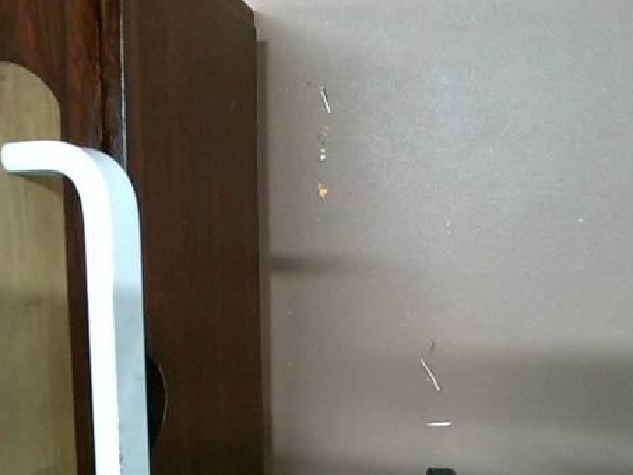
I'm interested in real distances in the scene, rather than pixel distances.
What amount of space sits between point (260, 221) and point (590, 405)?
0.579 ft

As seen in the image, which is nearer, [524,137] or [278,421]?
[524,137]

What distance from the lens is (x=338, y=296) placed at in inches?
10.64

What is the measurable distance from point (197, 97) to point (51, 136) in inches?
3.15

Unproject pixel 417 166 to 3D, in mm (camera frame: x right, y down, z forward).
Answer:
(47, -32, 256)

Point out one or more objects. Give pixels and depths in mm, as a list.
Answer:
- white handle (118, 327): 127 mm

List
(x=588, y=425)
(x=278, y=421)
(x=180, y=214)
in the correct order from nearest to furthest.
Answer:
(x=180, y=214), (x=588, y=425), (x=278, y=421)

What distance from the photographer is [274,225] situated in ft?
0.918

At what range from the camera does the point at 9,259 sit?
0.134 metres

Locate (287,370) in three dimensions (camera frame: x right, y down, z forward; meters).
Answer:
(-0.015, 0.070, 0.280)

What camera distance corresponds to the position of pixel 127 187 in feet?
0.445

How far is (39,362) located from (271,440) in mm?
169

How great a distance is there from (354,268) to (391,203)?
37 mm

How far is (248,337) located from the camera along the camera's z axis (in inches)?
10.26

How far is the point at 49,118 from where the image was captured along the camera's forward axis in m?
0.148

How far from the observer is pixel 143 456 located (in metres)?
0.134

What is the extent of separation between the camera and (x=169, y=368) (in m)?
0.195

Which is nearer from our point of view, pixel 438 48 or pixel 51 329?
pixel 51 329
